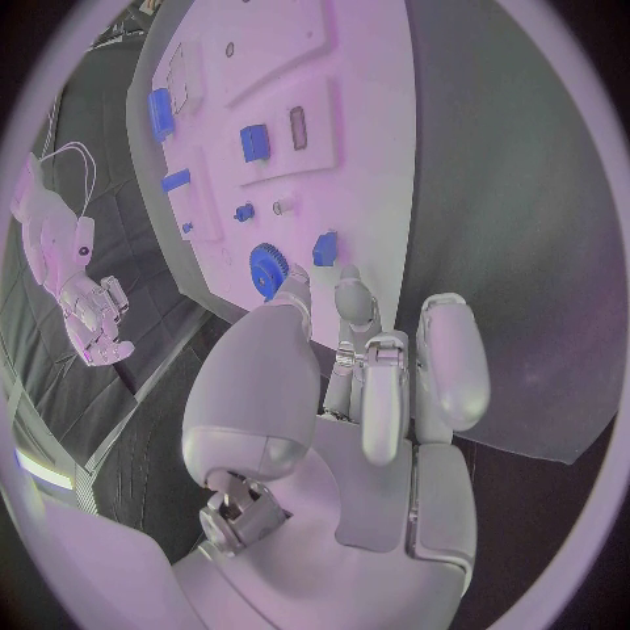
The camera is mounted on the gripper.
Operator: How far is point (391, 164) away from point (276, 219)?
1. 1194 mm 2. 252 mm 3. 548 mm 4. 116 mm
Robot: 4.
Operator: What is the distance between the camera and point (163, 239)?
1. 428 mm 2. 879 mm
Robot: 1.
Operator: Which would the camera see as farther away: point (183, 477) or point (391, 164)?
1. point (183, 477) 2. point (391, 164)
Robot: 1.
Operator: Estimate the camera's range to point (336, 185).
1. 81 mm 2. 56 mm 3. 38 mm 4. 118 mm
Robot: 4.
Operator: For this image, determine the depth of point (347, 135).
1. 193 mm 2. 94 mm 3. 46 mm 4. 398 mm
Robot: 2.
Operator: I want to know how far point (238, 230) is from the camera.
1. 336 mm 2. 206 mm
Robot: 2.
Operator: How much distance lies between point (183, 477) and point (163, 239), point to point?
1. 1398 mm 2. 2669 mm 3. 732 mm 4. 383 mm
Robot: 3.
